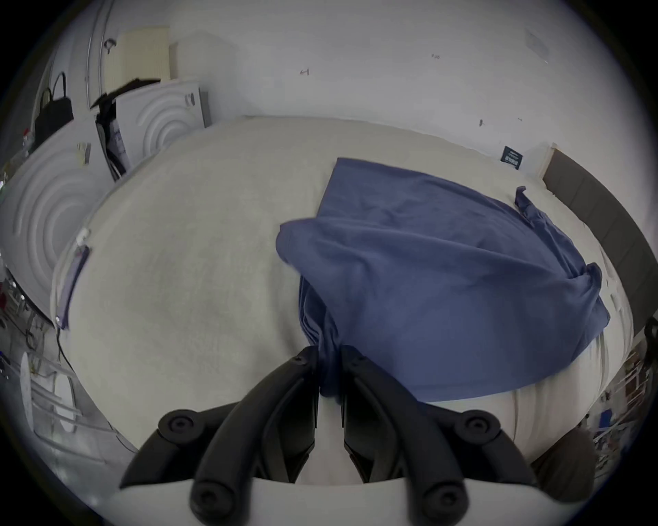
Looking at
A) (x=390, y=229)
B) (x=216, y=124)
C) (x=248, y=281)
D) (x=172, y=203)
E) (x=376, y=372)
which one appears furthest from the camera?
(x=216, y=124)

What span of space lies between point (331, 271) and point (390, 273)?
0.05m

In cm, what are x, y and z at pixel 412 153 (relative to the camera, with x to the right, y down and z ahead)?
(21.0, -28.1, 41.6)

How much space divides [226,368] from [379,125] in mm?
919

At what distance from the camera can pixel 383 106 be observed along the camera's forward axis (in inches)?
30.02

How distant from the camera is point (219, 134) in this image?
20.81 inches

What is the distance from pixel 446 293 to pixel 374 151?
0.36 meters

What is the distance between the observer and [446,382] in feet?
0.37

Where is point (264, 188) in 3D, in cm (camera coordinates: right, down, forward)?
(-9.3, -10.8, 25.8)

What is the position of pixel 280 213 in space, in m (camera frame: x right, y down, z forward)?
(-0.058, -0.060, 0.222)

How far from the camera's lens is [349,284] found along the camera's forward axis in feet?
0.51

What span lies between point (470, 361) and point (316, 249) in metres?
0.17

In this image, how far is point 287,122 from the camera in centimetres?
61.0

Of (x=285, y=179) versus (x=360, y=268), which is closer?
(x=360, y=268)

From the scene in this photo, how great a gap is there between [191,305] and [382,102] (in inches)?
44.29

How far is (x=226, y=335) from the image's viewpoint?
0.429 feet

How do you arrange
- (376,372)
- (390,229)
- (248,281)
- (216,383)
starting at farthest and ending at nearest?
(390,229)
(248,281)
(216,383)
(376,372)

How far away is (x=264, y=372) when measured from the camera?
117 millimetres

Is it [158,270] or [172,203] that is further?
[172,203]

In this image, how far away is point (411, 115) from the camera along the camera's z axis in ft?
2.51

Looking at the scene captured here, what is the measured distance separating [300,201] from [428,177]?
232mm

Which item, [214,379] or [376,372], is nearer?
[376,372]

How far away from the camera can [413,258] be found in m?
0.17
